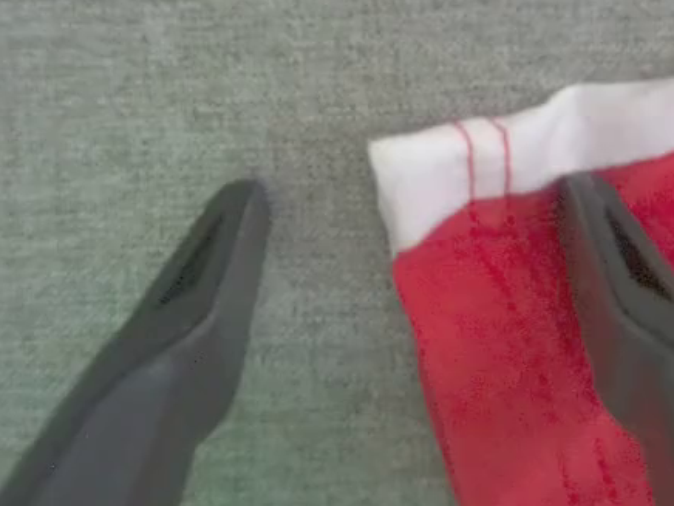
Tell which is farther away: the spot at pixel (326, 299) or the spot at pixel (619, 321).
the spot at pixel (326, 299)
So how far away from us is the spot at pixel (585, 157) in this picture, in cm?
9.5 cm
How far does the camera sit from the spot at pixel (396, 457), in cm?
10.5 cm
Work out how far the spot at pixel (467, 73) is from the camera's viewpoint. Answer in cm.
9.6 cm
